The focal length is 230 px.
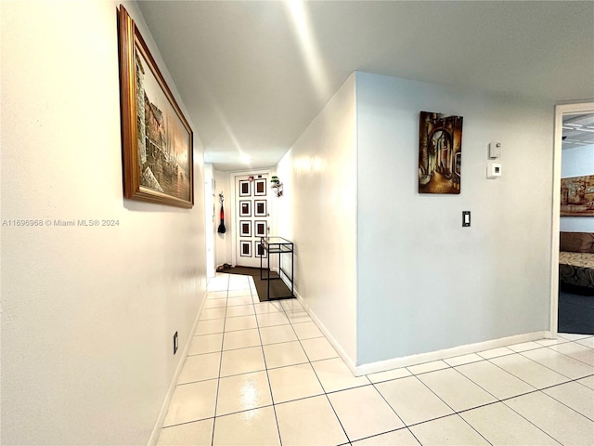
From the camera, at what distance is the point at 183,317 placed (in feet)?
6.56

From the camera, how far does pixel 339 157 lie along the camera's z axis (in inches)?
81.4

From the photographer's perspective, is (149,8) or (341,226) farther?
(341,226)

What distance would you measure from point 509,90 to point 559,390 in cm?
238

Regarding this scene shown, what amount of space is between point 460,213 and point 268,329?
222 centimetres

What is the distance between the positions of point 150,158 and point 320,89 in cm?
150

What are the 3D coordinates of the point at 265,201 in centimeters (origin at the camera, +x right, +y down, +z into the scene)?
(-73, -52, 550)

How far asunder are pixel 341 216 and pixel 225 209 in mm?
4301

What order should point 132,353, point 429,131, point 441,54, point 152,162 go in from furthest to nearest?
1. point 429,131
2. point 441,54
3. point 152,162
4. point 132,353

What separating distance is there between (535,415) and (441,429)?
0.65m

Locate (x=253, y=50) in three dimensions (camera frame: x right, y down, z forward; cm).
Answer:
(-28, -113, 152)

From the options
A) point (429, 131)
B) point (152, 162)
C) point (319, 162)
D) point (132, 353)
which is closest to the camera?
point (132, 353)

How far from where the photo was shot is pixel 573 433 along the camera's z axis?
1336mm

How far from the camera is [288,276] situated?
4211 mm

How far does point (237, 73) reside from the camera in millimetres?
1777

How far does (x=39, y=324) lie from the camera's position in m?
0.57

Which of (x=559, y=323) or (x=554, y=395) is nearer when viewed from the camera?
(x=554, y=395)

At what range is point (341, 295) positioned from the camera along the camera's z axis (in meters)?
2.06

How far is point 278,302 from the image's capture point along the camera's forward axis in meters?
3.40

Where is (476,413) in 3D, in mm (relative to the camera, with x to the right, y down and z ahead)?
(1144, 1209, 1482)

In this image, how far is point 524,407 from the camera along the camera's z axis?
4.99 ft

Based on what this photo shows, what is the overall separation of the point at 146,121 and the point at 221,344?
6.60 ft

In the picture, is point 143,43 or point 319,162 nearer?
point 143,43
